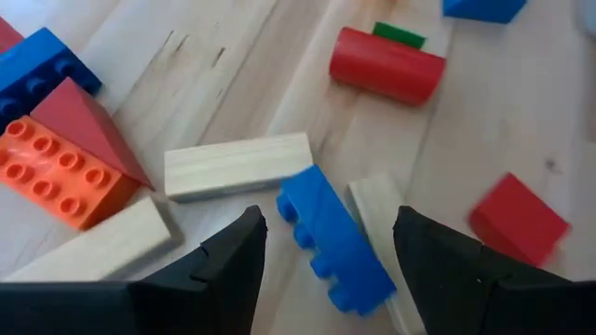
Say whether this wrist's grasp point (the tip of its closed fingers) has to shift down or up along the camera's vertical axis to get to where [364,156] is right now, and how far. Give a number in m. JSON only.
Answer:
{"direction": "up", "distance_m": 0.027}

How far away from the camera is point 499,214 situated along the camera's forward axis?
14.8cm

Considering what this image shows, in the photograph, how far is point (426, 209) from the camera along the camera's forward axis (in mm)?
167

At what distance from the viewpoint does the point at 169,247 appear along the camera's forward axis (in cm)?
15.2

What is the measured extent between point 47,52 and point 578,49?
0.332 m

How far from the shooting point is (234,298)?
0.236 ft

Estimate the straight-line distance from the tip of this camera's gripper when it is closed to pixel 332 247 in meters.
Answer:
0.022

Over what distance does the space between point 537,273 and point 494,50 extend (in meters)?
0.199

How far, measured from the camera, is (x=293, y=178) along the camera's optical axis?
13.7 cm

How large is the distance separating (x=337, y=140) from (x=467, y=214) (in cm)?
8.3

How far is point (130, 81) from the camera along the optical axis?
7.27 inches

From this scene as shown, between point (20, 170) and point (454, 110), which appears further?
point (454, 110)

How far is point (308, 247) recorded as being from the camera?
0.136 metres

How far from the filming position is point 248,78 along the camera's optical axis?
0.190 m

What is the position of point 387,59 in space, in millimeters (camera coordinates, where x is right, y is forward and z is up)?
(49, 169, 63)

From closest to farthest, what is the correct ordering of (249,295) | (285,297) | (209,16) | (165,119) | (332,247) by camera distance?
(249,295)
(332,247)
(285,297)
(165,119)
(209,16)

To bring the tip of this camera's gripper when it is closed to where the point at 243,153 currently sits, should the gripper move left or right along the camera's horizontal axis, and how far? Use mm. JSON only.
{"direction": "left", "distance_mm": 40}

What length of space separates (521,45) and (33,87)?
300 millimetres

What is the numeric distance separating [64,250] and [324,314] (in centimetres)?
12.5

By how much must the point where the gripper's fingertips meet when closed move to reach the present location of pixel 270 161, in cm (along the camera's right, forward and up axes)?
(-2.6, 4.7, 2.4)

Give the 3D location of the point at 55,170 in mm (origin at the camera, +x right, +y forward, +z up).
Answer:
(-118, 143, 0)

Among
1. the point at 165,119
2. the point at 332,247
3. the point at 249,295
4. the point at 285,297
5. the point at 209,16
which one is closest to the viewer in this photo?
the point at 249,295

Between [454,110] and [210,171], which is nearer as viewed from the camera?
[210,171]

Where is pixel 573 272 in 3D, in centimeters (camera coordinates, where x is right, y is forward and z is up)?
(14.6, 16.0, -5.5)

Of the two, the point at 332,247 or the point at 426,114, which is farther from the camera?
the point at 426,114

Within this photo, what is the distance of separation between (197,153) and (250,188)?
0.108ft

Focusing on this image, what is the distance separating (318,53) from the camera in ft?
0.653
